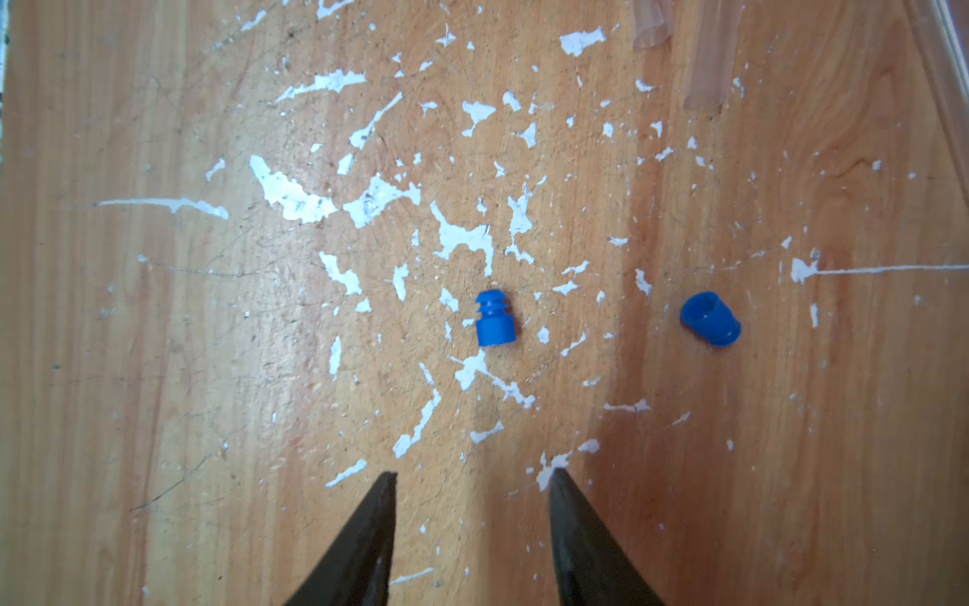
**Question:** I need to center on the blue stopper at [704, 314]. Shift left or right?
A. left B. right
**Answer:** B

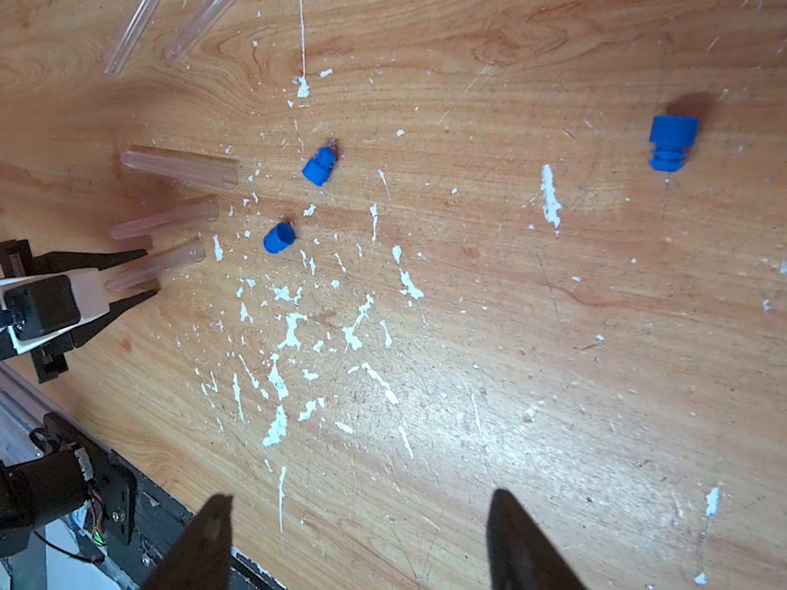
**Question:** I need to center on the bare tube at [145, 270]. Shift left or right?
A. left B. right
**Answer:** A

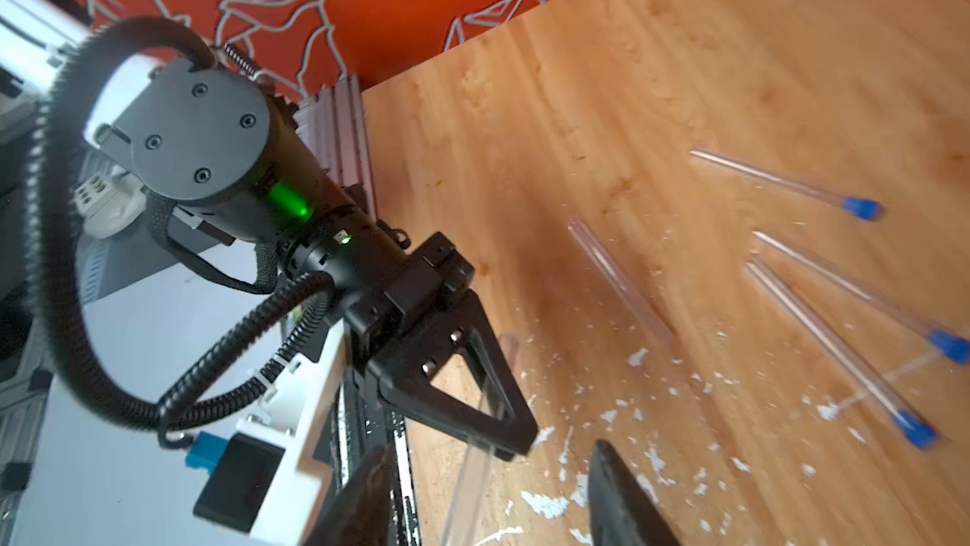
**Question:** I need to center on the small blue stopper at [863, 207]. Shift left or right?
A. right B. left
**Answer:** A

